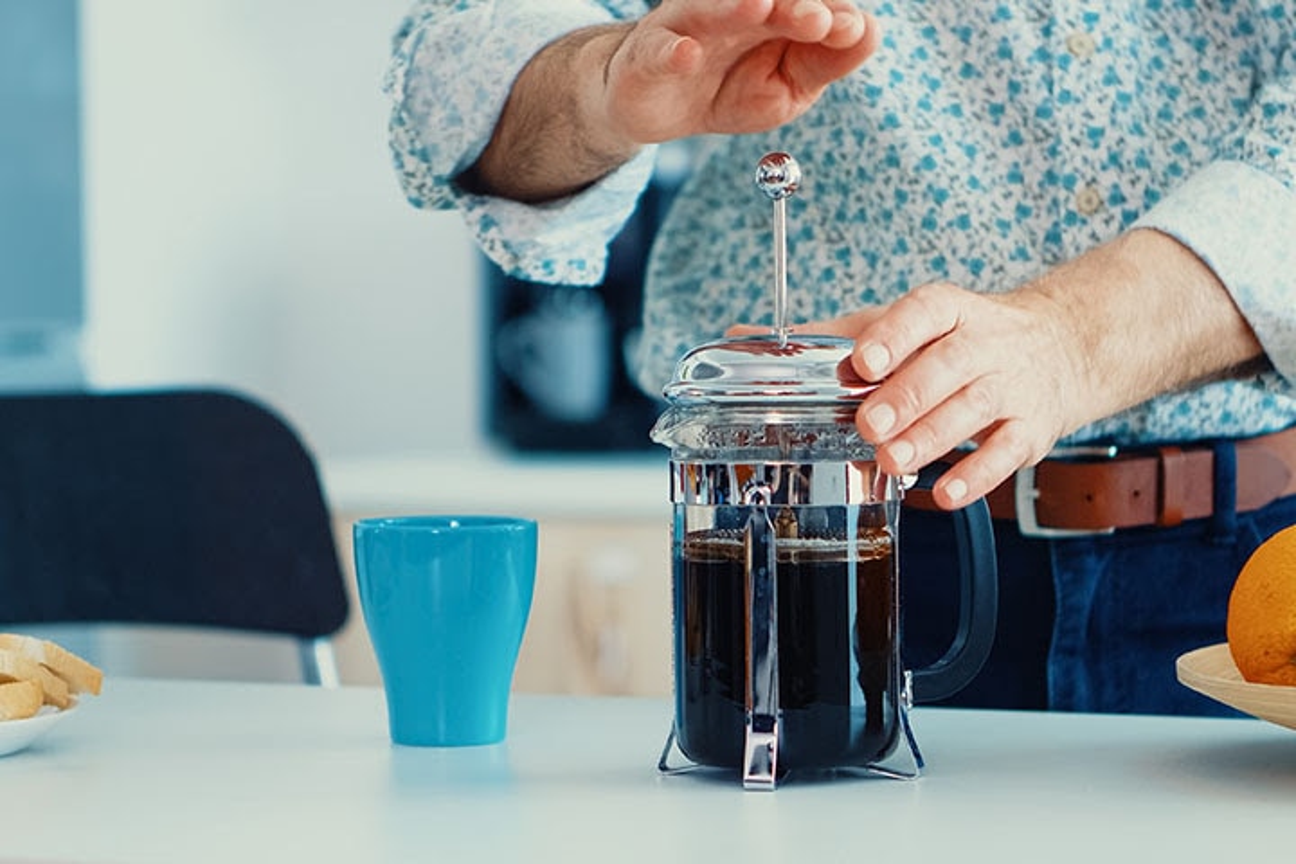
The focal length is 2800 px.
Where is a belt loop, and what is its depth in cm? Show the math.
Location: (1224, 492)
Edges: (1223, 542), (1224, 441)
Size in pixels = sqrt((1224 - 1223)**2 + (542 - 441)**2) = 101 px
True size ~ 6.1 cm
Distance = focal length * true size / size in pixels = 2800 * 6.1 / 101 = 169.1 cm
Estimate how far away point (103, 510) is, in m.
2.027
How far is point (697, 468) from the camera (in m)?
1.278
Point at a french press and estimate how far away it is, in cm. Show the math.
Location: (798, 558)
Edges: (760, 164), (825, 769)
Size in pixels = sqrt((825 - 760)**2 + (769 - 164)**2) = 608 px
True size ~ 27.7 cm
Distance = focal length * true size / size in pixels = 2800 * 27.7 / 608 = 127.6 cm
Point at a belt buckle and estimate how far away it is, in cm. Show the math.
Location: (1032, 495)
Edges: (1023, 535), (1107, 445)
Size in pixels = sqrt((1107 - 1023)**2 + (535 - 445)**2) = 123 px
True size ~ 7.4 cm
Distance = focal length * true size / size in pixels = 2800 * 7.4 / 123 = 168.5 cm
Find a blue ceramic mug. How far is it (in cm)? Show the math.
Location: (445, 620)
Edges: (443, 517), (449, 746)
Size in pixels = sqrt((449 - 443)**2 + (746 - 517)**2) = 229 px
True size ~ 11.2 cm
Distance = focal length * true size / size in pixels = 2800 * 11.2 / 229 = 136.9 cm
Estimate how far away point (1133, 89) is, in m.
1.723
